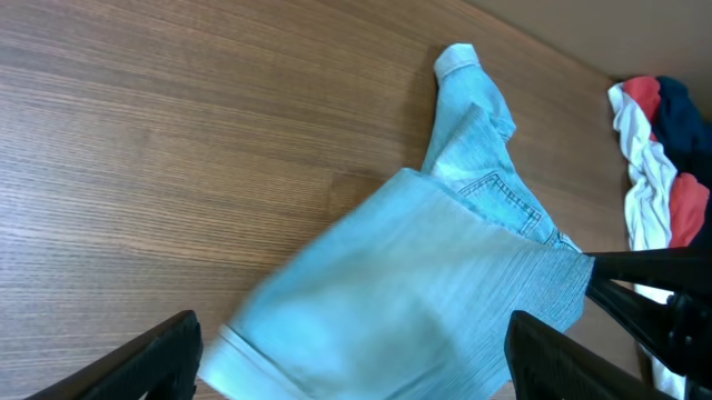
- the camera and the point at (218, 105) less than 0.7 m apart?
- yes
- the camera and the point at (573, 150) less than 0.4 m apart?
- no
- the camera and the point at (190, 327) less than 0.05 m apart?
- no
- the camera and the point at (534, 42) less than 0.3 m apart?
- no
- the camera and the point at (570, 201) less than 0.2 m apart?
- no
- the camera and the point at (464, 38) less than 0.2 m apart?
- no
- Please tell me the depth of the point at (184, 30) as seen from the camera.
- about 0.316 m
